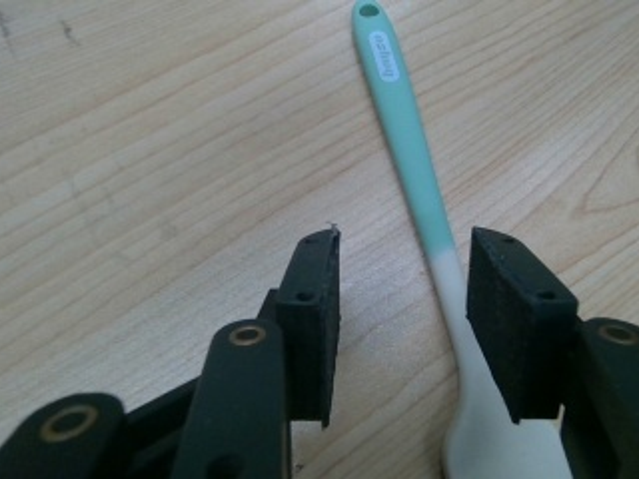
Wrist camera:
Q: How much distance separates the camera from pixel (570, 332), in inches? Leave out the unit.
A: 2.7
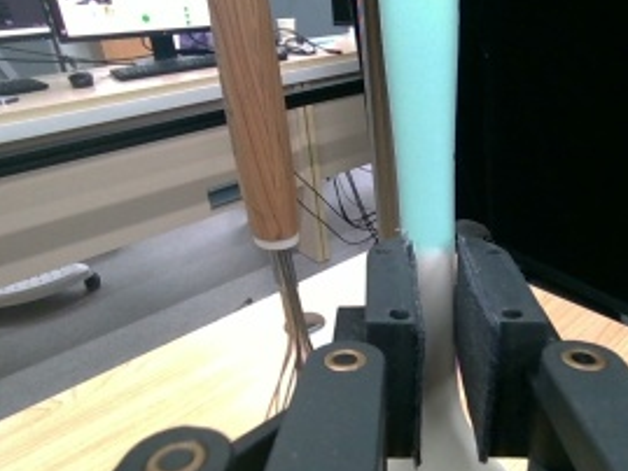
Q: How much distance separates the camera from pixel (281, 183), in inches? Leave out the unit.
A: 7.5
